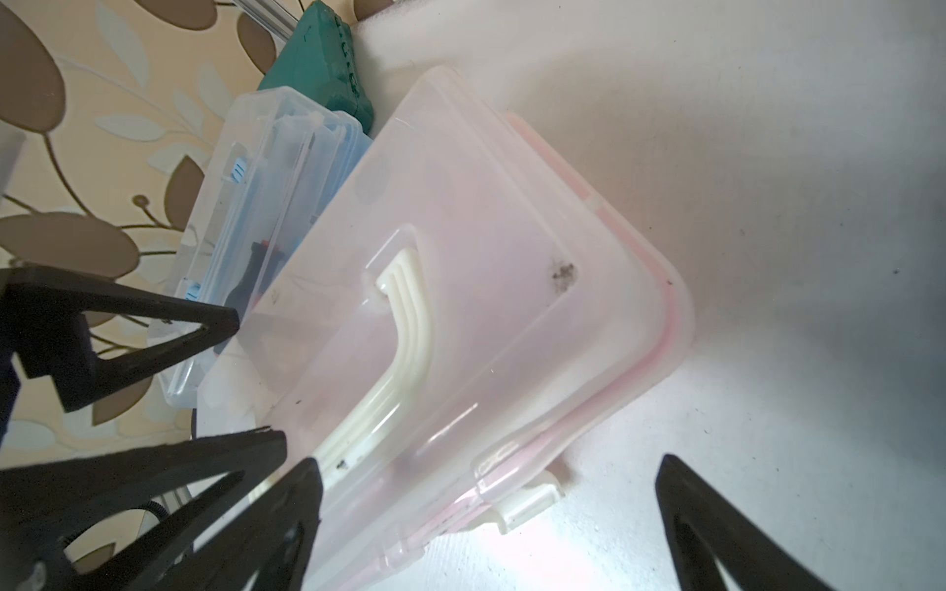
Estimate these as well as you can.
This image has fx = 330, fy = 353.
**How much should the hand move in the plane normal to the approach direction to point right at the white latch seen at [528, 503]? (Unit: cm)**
Shift 3 cm right and 11 cm down.

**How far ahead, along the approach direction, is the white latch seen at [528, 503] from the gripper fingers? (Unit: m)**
0.06 m more.

